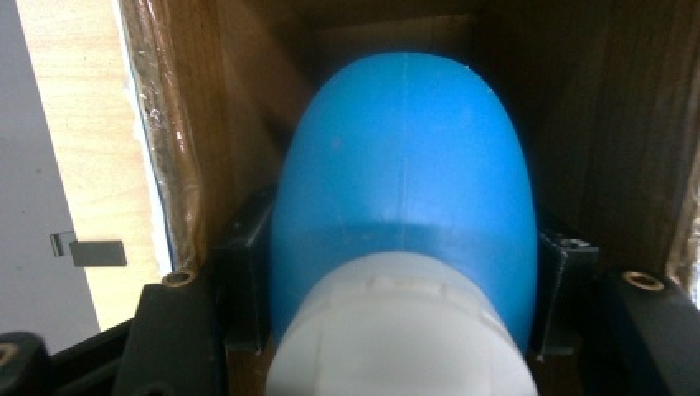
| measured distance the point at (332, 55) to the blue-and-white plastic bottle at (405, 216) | 6.8 in. |
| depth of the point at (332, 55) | 8.5 in. |
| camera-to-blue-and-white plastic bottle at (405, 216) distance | 2.8 in. |
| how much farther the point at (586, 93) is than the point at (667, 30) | 1.0 in. |
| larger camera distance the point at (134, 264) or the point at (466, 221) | The point at (134, 264). |
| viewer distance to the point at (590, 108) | 3.6 in. |
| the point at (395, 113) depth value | 3.0 in. |
